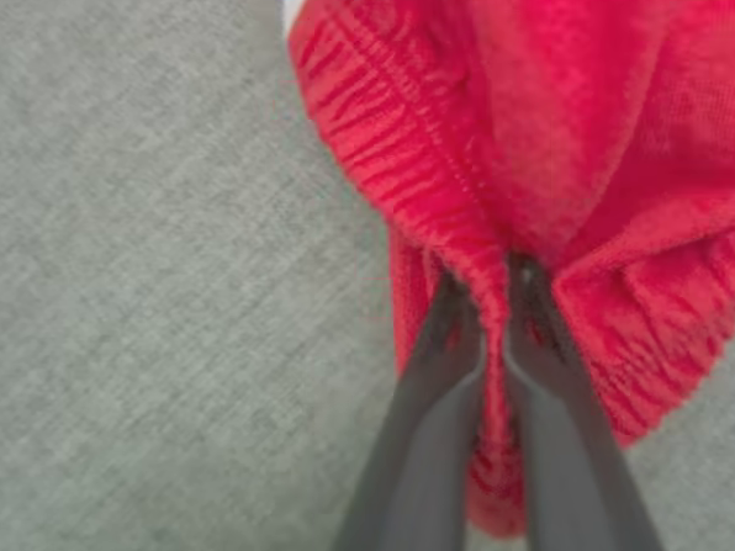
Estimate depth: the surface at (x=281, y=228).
12.5cm
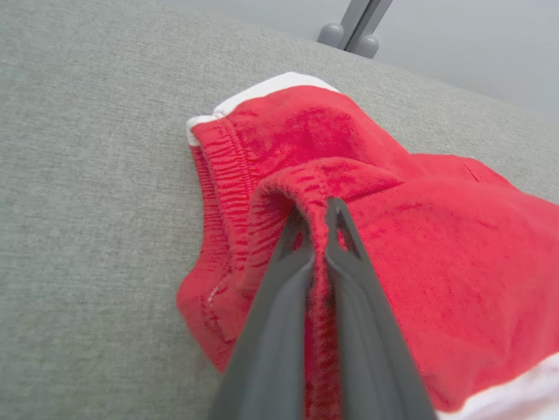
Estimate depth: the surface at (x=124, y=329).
13.7cm
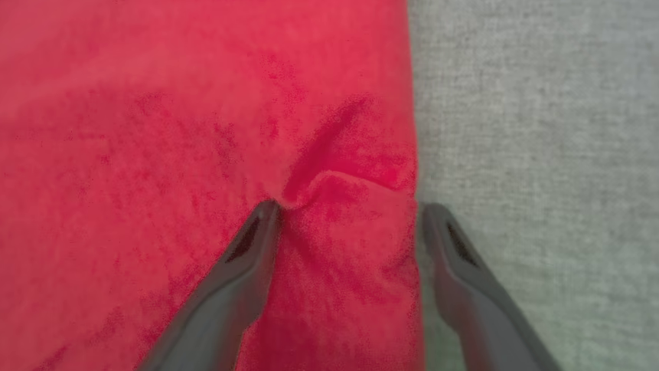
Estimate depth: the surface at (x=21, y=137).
13.3cm
